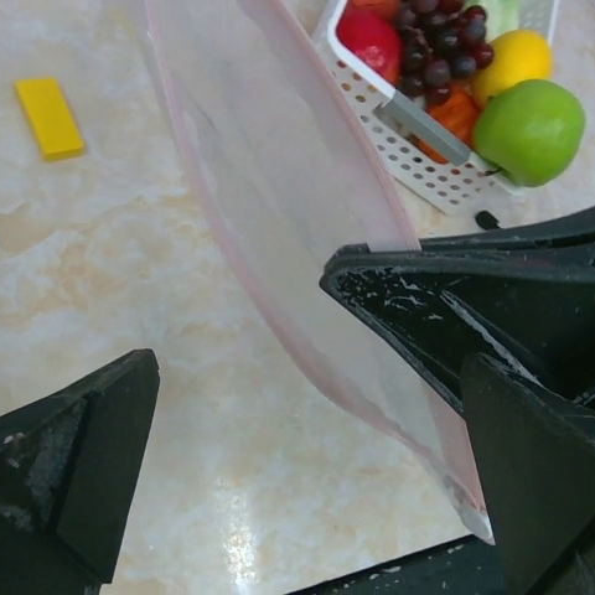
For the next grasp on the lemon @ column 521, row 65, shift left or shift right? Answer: It's right for the lemon @ column 521, row 65.
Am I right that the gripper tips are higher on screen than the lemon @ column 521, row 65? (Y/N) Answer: N.
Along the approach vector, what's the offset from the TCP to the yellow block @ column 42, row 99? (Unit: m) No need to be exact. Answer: Looks like 0.23 m.
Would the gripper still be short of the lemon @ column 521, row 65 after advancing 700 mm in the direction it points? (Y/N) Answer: N.
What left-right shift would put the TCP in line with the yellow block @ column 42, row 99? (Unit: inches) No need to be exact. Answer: From here, 7 in to the left.
